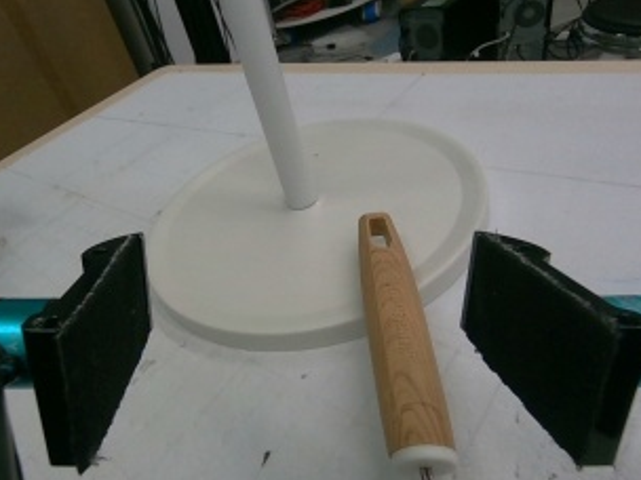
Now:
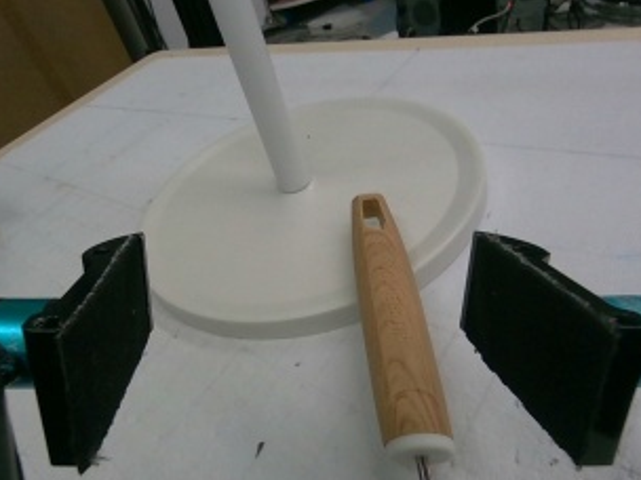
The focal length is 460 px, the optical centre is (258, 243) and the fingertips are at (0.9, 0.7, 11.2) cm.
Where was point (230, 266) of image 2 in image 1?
[238, 279]
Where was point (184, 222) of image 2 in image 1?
[192, 234]
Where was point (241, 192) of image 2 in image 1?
[249, 207]
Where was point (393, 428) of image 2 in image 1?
[398, 439]
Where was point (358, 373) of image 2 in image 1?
[364, 386]
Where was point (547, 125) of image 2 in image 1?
[548, 151]
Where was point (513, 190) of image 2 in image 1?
[515, 214]
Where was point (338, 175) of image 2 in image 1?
[345, 194]
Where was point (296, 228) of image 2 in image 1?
[303, 244]
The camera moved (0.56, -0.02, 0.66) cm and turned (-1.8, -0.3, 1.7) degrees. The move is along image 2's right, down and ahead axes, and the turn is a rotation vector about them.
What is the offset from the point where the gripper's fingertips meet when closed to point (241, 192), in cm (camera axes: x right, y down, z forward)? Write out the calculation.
In image 1: (249, 207)
Lens distortion: small
Corrected for the turn = (249, 207) rotated by (1.8, 0.3, -1.7) degrees = (250, 193)
Parallax in x = 250 - 241 = 9 px, too small to triangulate
Depth by eye ≈ 28.1 cm
Right of the camera = (x - centre x) · depth / focal length = (241 - 258) · 28.1 / 460 = -1.0 cm
Down from the camera = (y - centre y) · depth / focal length = (192 - 243) · 28.1 / 460 = -3.1 cm
Offset = (right, down, depth) - fingertips = (-1.0, -3.1, 28.1) - (0.9, 0.7, 11.2) = (-1.9, -3.8, 16.9) cm
If I closed now, would that point be between the fingertips? no
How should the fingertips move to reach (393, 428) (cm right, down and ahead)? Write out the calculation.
In image 1: (398, 439)
Lens distortion: small
Corrected for the turn = (398, 439) rotated by (1.8, 0.3, -1.7) degrees = (404, 418)
Parallax in x = 404 - 393 = 11 px
Pixels from centre = 404 - 258 = 146 px
Depth = (focal length · move right - pixels from centre · move ahead) / parallax = (460 · 0.56 - 146 · 0.66) / 11 = (257.6 - 96.36) / 11 = 161.24 / 11 = 14.7 cm
Right of the camera = (x - centre x) · depth / focal length = (393 - 258) · 14.7 / 460 = 4.3 cm
Down from the camera = (y - centre y) · depth / focal length = (428 - 243) · 14.7 / 460 = 5.9 cm
Offset = (right, down, depth) - fingertips = (4.3, 5.9, 14.7) - (0.9, 0.7, 11.2) = (3.4, 5.2, 3.5) cm
If I closed now, would that point be between the fingertips? no
